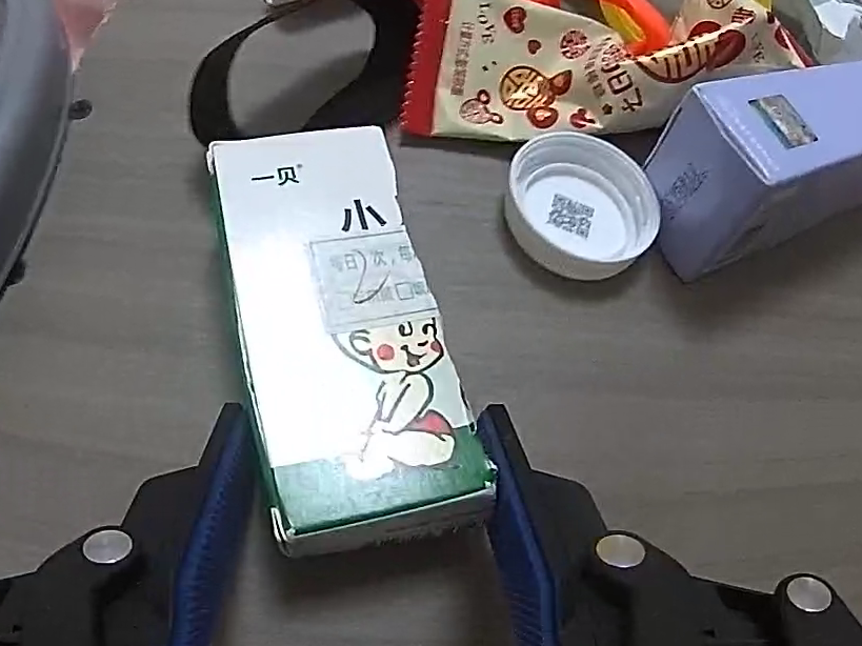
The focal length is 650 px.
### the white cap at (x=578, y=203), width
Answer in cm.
Somewhere near 4.1 centimetres.

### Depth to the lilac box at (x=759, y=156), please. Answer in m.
0.123 metres.

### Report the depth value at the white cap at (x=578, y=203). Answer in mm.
165 millimetres or so.

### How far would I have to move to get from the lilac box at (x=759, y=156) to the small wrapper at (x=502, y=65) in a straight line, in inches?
Just about 3.0 inches.

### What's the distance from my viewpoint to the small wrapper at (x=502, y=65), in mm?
Roughly 174 millimetres from the viewpoint.

